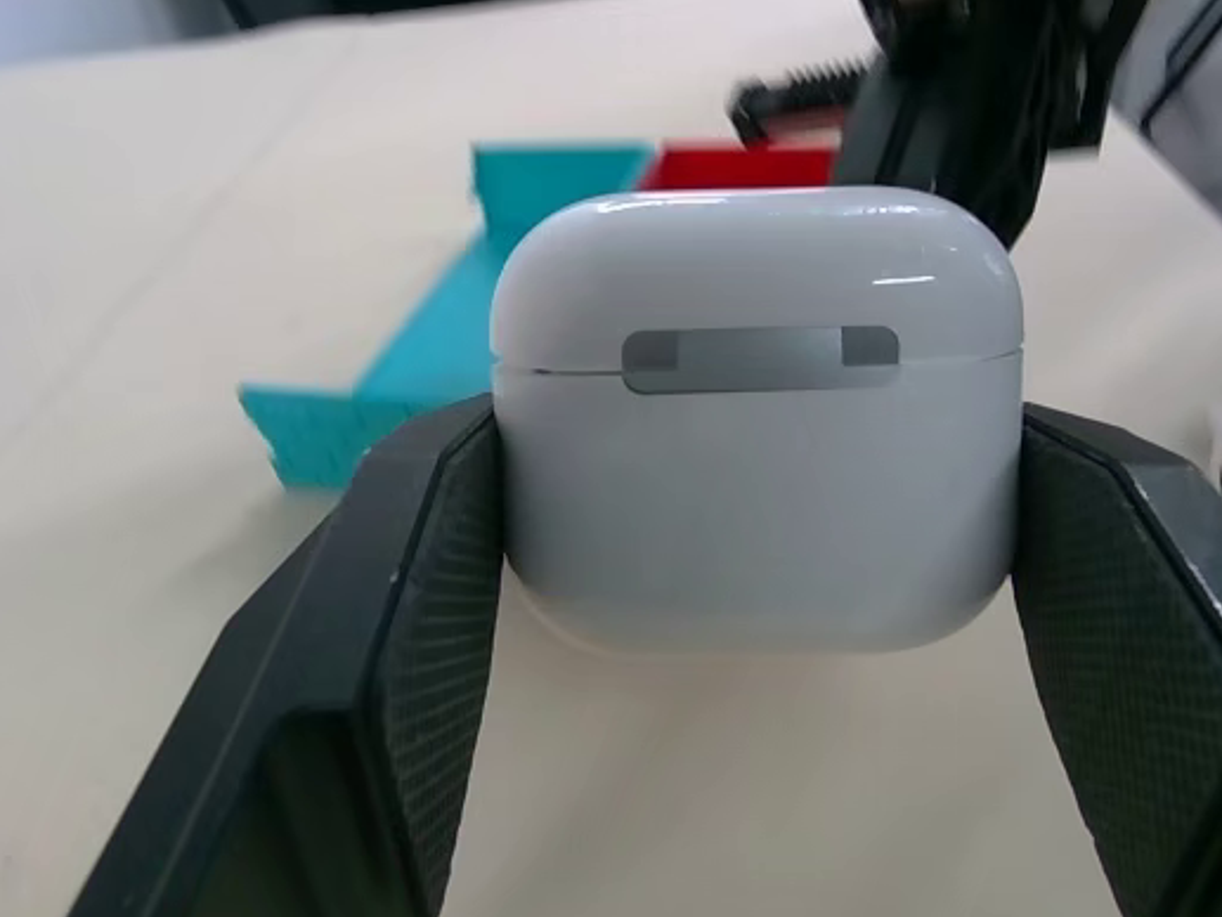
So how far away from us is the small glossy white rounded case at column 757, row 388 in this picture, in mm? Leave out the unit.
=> 87
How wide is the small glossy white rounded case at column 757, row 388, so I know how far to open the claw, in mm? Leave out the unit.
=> 51
